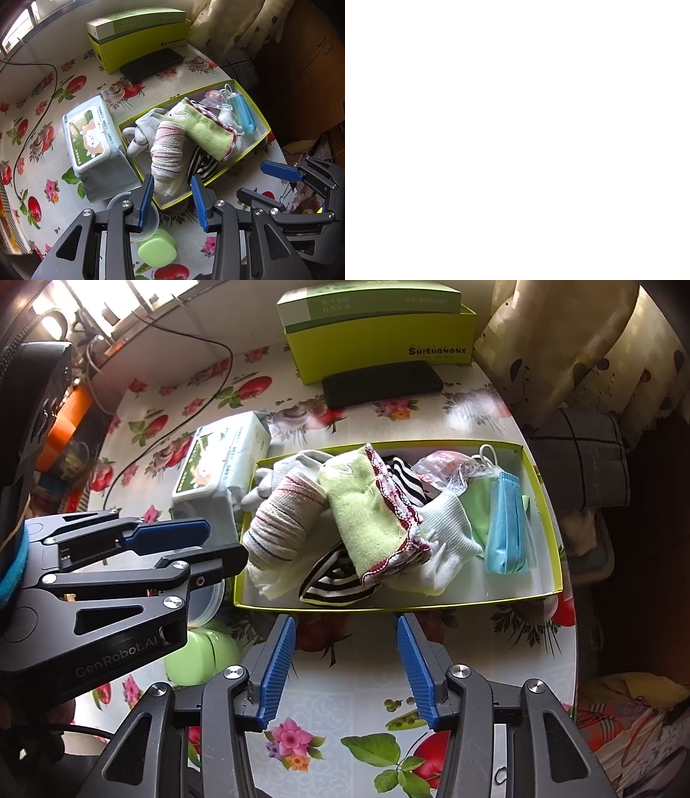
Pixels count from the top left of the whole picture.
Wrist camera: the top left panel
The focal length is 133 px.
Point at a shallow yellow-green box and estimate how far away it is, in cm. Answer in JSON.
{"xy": [261, 117], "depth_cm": 24.9}
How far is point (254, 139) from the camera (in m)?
0.26
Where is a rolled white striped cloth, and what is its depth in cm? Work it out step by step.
Position in the image: (167, 149)
Edge pixels: (151, 158), (182, 159)
Size in pixels = √((182 − 151)² + (159 − 158)²) = 31 px
Physical size ≈ 4.0 cm
Depth = focal length × physical size ÷ size in pixels = 133 × 4.0 ÷ 31 = 17.2 cm
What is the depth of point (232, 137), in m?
0.18
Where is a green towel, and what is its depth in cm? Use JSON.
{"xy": [206, 131], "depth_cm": 18.7}
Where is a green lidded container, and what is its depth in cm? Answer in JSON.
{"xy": [157, 248], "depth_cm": 13.4}
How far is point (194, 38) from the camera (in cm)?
34.0
